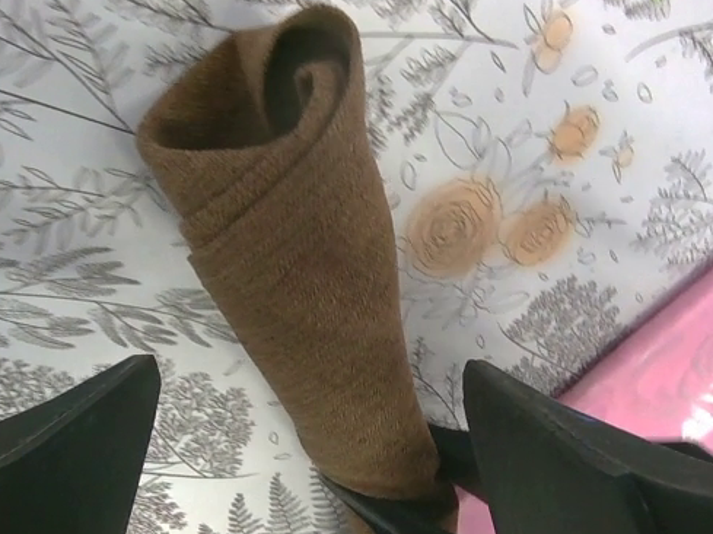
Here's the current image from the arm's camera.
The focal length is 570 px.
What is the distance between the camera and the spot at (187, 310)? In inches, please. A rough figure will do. about 7 in
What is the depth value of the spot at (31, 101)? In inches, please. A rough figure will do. about 5 in
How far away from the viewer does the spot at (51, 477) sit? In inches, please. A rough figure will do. about 3 in
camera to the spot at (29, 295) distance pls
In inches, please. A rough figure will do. about 6 in
